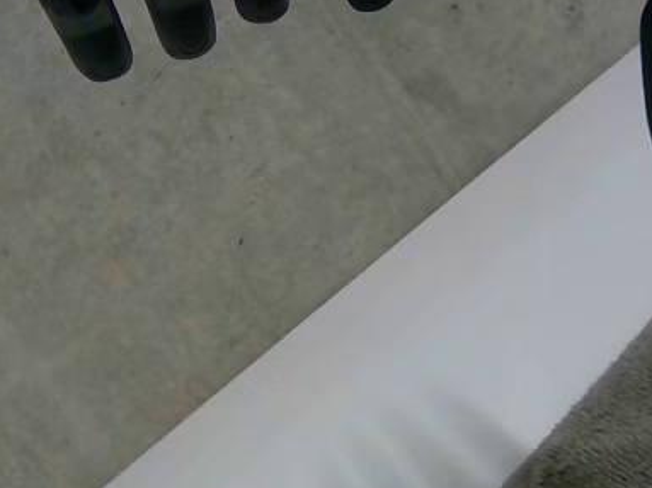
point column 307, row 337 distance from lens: 62cm
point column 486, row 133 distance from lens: 69cm
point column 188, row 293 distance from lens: 64cm
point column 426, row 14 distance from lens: 66cm
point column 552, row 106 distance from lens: 71cm
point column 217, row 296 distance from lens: 65cm
